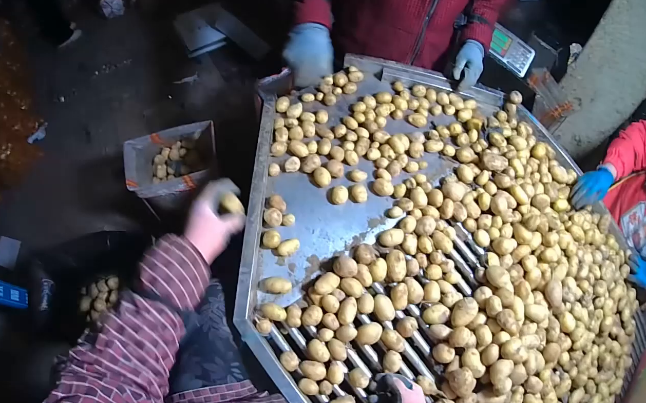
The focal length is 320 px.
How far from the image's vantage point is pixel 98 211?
1.308 m

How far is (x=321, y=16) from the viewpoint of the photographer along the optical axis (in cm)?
64.8

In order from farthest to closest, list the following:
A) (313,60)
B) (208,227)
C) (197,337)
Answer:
(313,60)
(197,337)
(208,227)

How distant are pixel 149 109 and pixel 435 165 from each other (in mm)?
1570

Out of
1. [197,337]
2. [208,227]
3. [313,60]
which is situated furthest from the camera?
[313,60]

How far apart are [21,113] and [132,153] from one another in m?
1.366

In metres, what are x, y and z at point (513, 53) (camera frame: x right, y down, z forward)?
(0.878, -0.627, 1.102)

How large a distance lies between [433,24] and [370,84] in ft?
0.847

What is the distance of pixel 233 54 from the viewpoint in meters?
1.808

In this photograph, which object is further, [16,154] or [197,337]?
[16,154]

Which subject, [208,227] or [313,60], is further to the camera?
[313,60]

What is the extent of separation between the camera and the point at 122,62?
1.642 meters

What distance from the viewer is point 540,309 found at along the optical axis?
1.759 feet

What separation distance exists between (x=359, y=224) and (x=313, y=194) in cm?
11.9

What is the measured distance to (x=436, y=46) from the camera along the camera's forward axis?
792 millimetres

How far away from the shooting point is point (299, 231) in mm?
647

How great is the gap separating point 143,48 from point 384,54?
5.713ft

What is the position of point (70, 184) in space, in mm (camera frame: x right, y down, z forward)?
(-1297, -79, 1250)

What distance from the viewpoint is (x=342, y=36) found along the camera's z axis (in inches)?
32.62

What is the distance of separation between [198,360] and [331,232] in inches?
14.31

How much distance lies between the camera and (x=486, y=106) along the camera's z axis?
2.861 ft

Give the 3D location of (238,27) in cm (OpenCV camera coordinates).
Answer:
(-48.6, -107.0, 167.4)

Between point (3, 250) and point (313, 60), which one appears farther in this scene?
point (3, 250)
